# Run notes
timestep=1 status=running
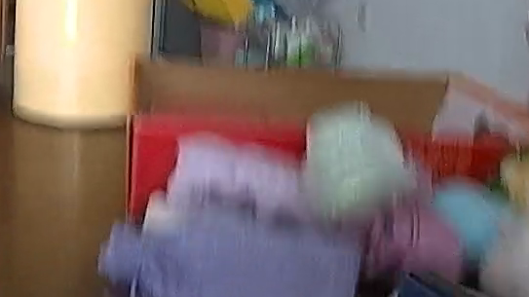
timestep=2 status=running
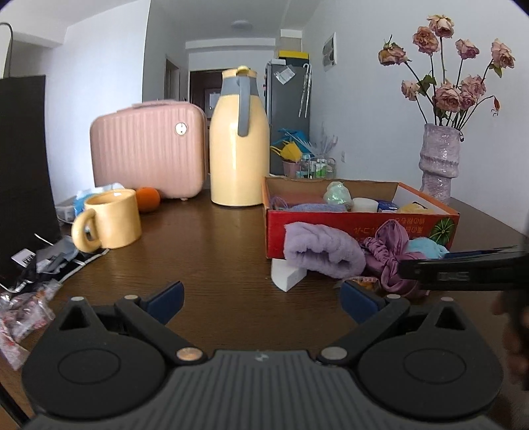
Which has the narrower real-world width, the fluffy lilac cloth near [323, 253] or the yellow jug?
fluffy lilac cloth

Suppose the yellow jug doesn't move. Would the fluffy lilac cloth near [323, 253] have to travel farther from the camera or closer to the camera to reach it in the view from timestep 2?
farther

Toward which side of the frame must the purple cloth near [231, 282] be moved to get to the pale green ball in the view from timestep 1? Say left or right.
right

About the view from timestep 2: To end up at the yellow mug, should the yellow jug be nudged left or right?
left

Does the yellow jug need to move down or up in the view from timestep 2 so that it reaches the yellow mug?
down

